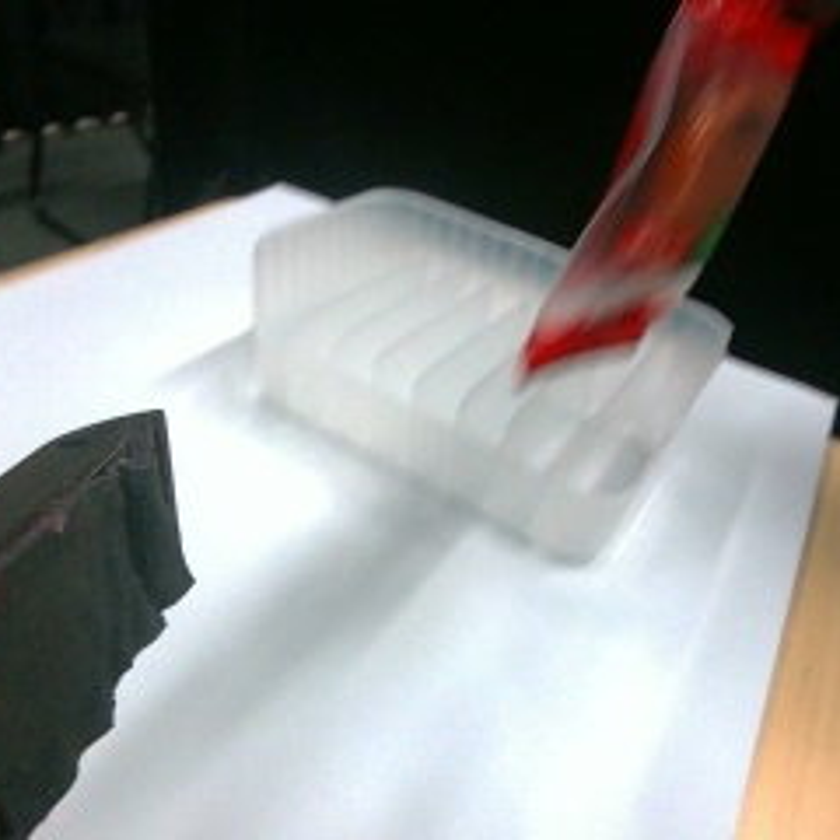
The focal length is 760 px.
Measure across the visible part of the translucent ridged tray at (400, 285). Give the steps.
Physical size ≈ 23.5 cm
Edge pixels: (268, 236), (663, 447)
Size in the image = √((663 − 268)² + (447 − 236)²) = 448 px
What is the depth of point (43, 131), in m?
2.100
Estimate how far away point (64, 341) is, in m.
0.446
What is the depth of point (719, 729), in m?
0.312
